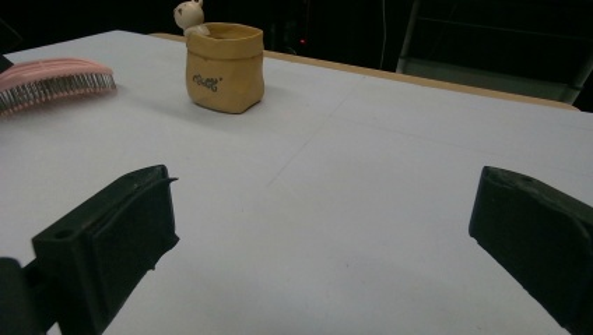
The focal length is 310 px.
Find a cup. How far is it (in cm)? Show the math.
Location: (224, 66)
Edges: (186, 62), (263, 48)
Apparent span = √((263 - 186)² + (62 - 48)²) = 78 px
Actual span ≈ 8.0 cm
Distance = focal length × actual span / apparent span = 310 × 8.0 / 78 = 31.8 cm
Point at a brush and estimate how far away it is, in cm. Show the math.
Location: (48, 80)
Edges: (48, 59), (57, 97)
Apparent span = √((57 - 48)² + (97 - 59)²) = 39 px
Actual span ≈ 4.2 cm
Distance = focal length × actual span / apparent span = 310 × 4.2 / 39 = 33.4 cm
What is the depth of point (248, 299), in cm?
15.6
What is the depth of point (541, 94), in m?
1.415
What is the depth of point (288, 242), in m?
0.187
